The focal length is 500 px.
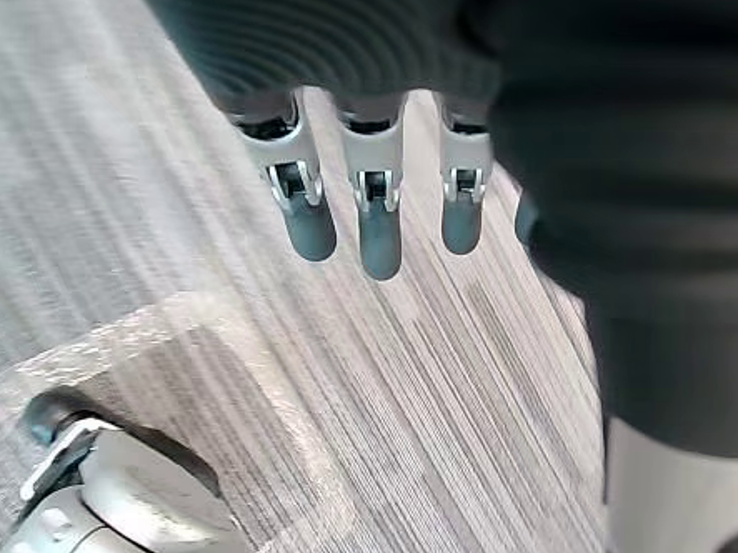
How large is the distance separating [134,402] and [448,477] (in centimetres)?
38.0

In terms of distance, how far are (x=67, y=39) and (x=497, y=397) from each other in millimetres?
631

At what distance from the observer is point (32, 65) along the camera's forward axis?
557 millimetres

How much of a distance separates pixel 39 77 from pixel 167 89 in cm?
11.5

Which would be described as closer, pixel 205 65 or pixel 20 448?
pixel 205 65

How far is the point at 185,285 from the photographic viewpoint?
56.6 cm

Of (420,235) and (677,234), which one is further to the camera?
(420,235)

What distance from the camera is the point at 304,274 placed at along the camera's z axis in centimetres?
60.9

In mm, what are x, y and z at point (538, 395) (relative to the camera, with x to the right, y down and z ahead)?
(245, 170, 688)

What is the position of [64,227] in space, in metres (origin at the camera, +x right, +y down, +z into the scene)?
(-0.299, -0.046, 0.542)

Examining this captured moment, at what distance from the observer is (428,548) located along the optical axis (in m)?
0.605

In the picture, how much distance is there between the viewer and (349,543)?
0.575 meters

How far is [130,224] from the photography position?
1.839 feet

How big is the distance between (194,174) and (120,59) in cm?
13.2

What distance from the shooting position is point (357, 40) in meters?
0.076

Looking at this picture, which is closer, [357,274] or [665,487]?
[665,487]

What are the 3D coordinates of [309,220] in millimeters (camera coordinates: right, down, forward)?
(-19, -18, 173)

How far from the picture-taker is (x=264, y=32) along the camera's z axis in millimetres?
80

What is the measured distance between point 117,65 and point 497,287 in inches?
19.96

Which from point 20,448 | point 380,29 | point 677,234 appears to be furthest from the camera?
point 20,448

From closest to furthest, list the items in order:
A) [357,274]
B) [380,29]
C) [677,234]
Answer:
[677,234] < [380,29] < [357,274]

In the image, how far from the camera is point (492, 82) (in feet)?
0.227

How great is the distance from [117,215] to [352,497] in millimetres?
403
